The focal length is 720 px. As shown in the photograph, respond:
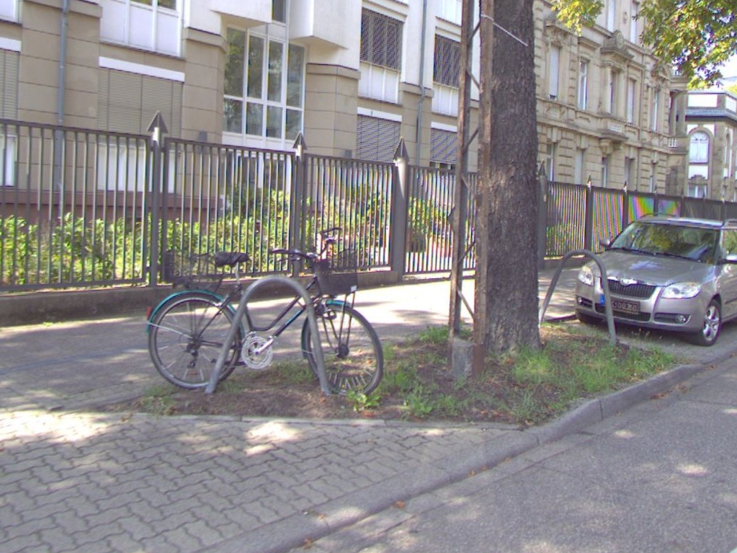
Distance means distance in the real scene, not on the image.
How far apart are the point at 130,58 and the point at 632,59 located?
28.7 meters

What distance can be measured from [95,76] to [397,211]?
264 inches

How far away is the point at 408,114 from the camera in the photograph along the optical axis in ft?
71.9

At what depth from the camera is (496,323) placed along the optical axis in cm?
655

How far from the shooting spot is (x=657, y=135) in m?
39.2

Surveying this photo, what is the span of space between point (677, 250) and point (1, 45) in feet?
38.6

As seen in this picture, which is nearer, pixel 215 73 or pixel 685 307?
pixel 685 307

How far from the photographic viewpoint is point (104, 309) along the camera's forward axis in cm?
778

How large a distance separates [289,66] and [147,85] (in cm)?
652

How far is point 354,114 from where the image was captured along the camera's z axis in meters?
20.0

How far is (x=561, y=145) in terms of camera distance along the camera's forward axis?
99.4ft

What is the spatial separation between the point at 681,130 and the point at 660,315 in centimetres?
3545

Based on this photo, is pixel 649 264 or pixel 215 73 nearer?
pixel 649 264

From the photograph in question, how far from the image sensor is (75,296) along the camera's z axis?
7.48 m

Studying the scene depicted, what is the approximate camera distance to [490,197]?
576 cm

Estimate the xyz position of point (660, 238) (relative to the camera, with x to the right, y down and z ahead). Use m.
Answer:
(3.88, -0.51, 10.00)

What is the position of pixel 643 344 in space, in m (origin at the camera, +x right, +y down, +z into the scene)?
(3.08, 0.72, 8.54)

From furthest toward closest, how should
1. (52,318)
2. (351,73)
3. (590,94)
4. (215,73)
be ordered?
(590,94) → (351,73) → (215,73) → (52,318)

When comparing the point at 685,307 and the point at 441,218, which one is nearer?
the point at 685,307

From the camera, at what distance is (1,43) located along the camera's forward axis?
39.7 ft

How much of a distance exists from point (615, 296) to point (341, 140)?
1171 centimetres

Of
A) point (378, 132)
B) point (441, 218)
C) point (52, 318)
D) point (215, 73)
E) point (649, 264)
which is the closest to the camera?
point (52, 318)

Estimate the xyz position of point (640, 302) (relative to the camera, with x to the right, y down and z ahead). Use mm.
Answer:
(3243, 277, 9048)
